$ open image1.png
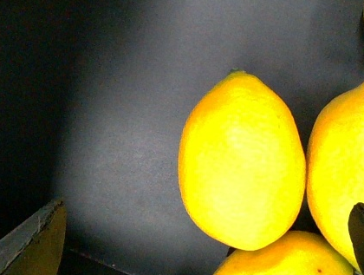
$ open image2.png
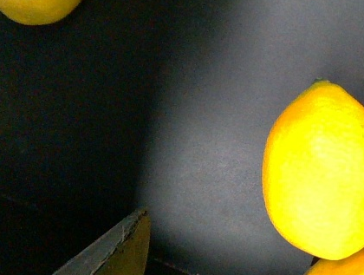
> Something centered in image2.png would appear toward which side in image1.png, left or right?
left
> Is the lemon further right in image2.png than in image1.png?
yes
